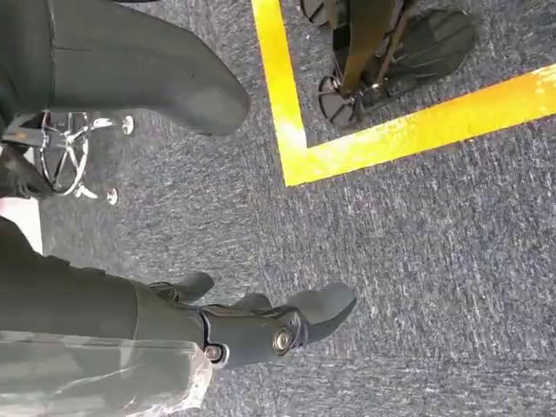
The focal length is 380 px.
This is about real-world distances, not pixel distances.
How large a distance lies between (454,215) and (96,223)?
3.070 feet

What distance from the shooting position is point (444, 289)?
0.556 meters

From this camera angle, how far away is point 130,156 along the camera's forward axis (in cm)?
95.9

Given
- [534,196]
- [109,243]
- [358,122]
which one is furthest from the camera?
[109,243]

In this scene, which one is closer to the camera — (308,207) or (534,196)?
(534,196)

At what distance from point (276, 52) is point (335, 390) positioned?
2.042 feet

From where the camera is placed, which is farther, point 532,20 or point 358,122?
point 358,122

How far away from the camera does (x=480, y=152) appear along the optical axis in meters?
0.527

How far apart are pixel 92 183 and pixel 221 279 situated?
54.9cm

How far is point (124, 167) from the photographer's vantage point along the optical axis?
3.195 ft

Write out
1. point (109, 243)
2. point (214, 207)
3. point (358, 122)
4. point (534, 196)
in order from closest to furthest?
1. point (534, 196)
2. point (358, 122)
3. point (214, 207)
4. point (109, 243)

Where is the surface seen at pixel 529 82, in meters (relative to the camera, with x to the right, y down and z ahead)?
(0.317, -0.160, 0.497)

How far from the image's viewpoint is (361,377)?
2.072 ft

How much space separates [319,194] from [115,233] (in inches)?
24.96

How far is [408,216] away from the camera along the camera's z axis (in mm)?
583

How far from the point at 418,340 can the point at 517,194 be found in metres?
0.249

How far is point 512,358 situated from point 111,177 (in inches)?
37.74

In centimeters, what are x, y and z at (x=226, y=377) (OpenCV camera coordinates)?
(-11.3, 36.7, 80.4)

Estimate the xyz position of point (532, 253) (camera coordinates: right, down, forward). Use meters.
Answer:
(0.322, 0.057, 0.496)

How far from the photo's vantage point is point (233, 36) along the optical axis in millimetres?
763

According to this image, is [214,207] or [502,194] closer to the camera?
[502,194]

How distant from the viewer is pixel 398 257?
594 millimetres

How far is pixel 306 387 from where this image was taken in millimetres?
693
